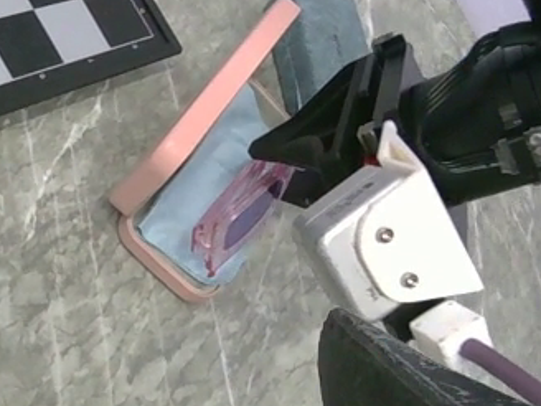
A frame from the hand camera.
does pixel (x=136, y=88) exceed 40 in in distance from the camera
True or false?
false
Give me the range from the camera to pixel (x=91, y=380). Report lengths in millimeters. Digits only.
352
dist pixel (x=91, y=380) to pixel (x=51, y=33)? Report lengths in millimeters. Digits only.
192
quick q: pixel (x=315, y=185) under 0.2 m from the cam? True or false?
false
